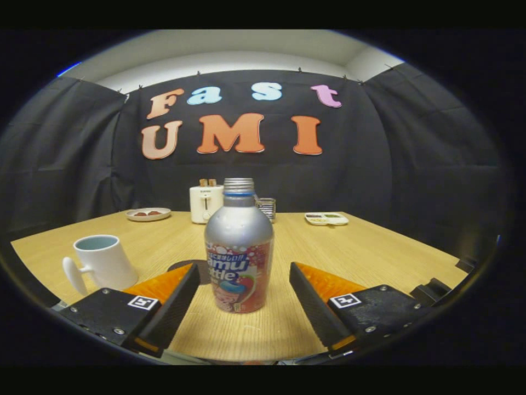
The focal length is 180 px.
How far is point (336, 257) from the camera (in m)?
0.317
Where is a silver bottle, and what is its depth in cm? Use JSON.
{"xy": [239, 247], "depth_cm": 14.9}
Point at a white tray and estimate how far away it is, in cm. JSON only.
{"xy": [326, 219], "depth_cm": 59.0}
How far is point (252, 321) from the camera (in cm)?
15.8
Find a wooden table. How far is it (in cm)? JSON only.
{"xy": [376, 247], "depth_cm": 32.5}
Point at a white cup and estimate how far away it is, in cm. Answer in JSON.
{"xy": [102, 262], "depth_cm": 18.2}
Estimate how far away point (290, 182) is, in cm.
88.4
